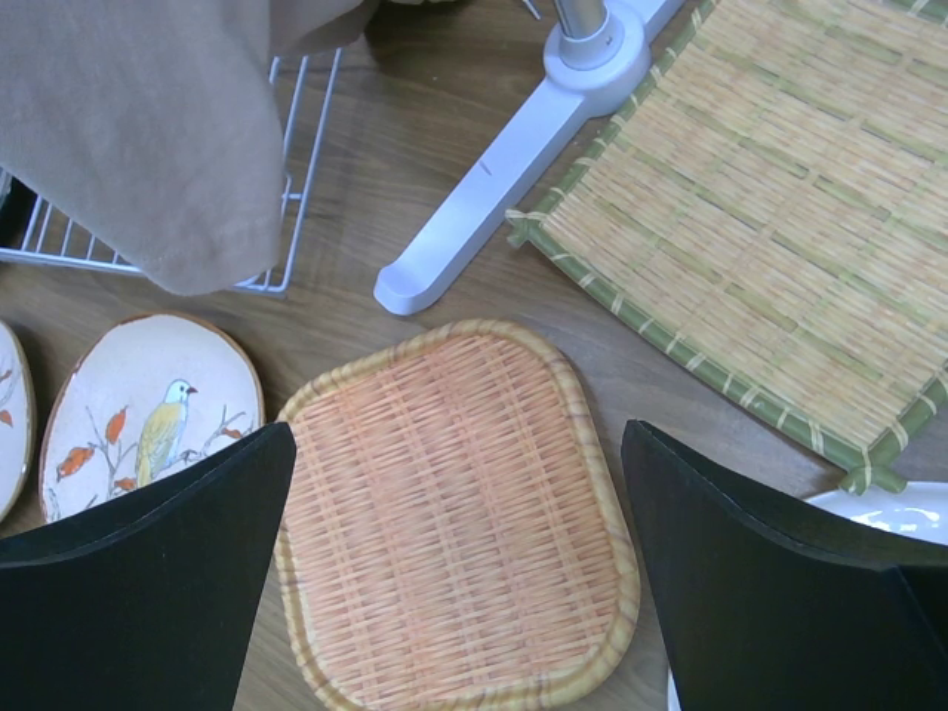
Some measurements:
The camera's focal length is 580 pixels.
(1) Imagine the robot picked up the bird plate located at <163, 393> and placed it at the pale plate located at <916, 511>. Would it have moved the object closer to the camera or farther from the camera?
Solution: closer
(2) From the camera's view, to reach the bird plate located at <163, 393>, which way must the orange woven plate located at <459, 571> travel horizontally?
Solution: left
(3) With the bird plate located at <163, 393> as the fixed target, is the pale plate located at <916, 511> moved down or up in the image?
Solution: up
